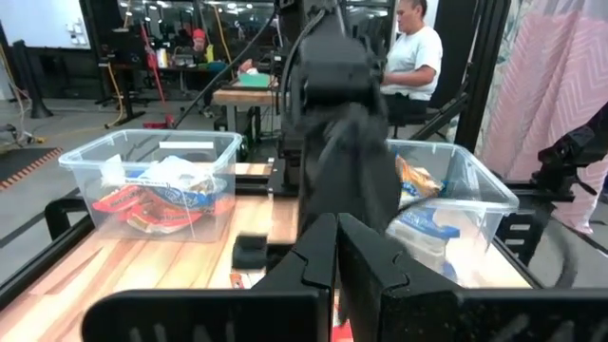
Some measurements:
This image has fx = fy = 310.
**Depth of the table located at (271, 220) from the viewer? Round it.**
That's 2 feet.

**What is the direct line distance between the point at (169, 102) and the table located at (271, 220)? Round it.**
They're about 15 feet apart.

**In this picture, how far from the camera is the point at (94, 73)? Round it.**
About 15 feet from the camera.

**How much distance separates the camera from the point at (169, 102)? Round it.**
Around 15 feet.

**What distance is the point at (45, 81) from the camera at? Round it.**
It's 15 feet away.

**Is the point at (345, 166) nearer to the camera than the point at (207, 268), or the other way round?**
Looks like the point at (345, 166).

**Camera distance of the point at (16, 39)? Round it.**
I'd say 14 feet.

